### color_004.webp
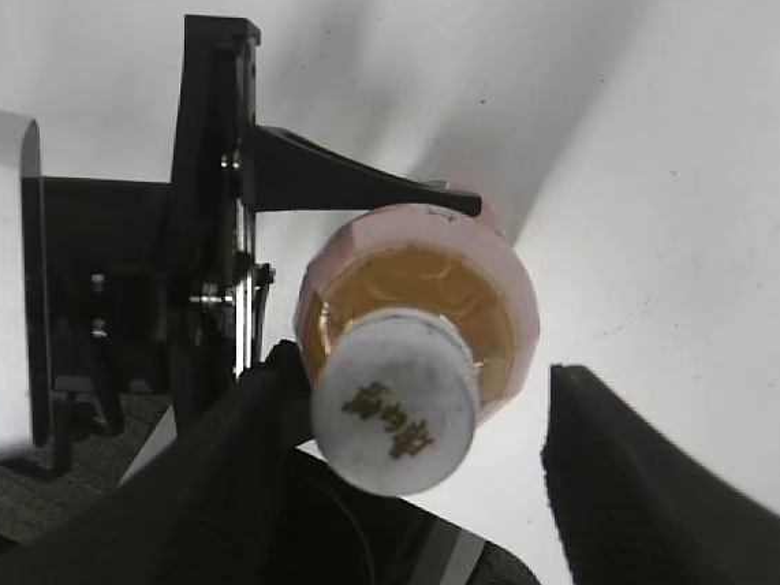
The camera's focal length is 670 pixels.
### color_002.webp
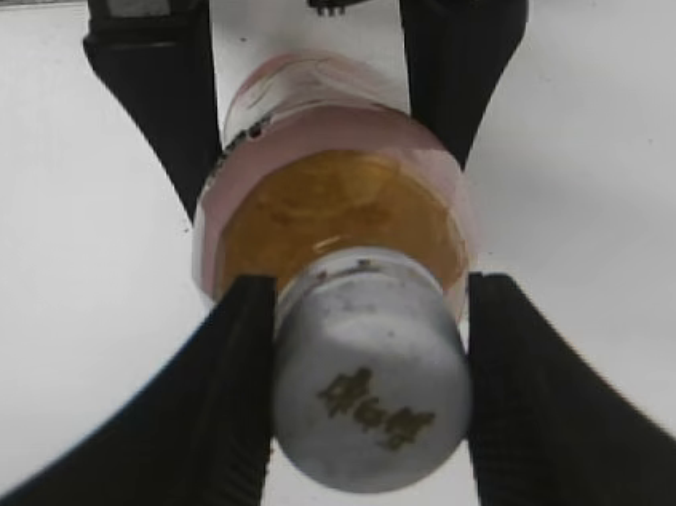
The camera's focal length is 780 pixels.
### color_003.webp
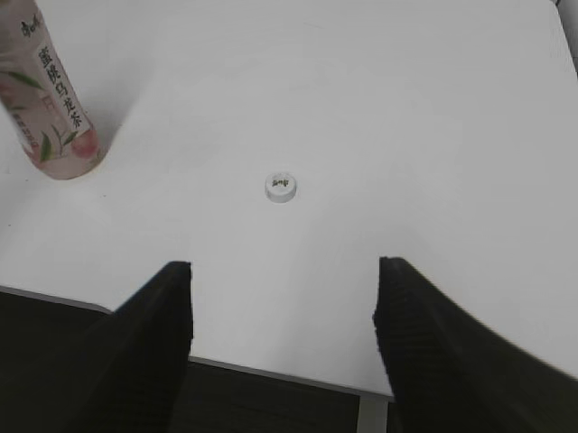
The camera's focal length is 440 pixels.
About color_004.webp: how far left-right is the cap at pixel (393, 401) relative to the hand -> left 0.4 centimetres
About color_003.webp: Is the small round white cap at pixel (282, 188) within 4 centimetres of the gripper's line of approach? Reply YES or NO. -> NO
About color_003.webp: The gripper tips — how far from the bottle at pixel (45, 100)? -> 33.5 centimetres
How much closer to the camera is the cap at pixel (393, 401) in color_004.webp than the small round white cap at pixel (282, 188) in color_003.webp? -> 30.7 centimetres
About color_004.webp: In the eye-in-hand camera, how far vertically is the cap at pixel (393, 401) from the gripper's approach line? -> up 0.9 centimetres
